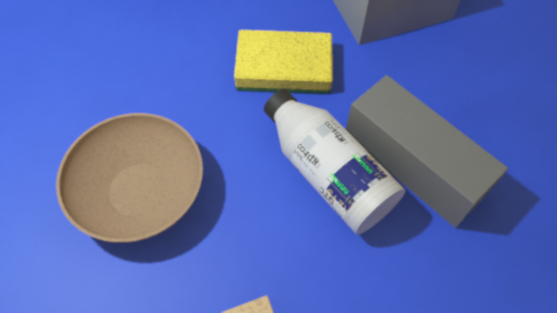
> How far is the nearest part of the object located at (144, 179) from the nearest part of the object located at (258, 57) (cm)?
8.1
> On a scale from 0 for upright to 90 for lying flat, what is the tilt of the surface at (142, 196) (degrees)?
90
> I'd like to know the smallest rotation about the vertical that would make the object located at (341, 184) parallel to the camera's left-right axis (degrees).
52
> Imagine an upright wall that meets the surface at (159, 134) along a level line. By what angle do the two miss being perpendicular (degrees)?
47
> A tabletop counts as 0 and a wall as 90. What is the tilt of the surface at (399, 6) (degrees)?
90
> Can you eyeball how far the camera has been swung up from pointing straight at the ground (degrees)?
29
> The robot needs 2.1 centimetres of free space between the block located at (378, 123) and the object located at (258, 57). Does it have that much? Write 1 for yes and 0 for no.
1
